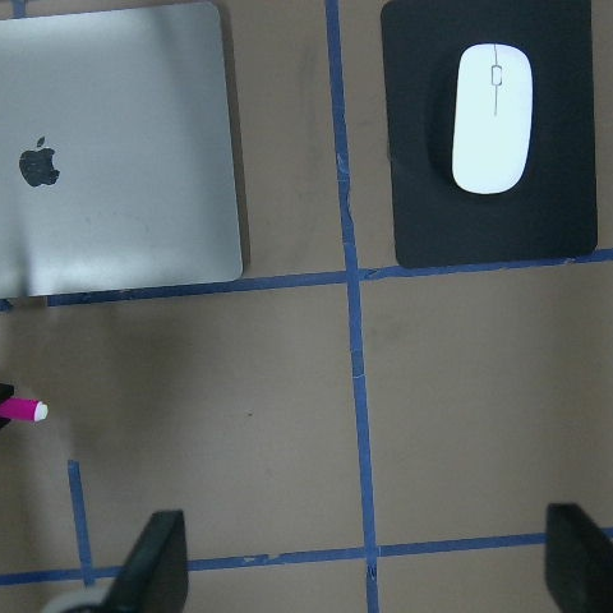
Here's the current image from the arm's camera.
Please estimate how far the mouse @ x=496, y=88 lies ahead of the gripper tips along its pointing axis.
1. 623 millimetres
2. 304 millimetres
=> 2
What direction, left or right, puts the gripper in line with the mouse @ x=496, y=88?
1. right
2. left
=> 1
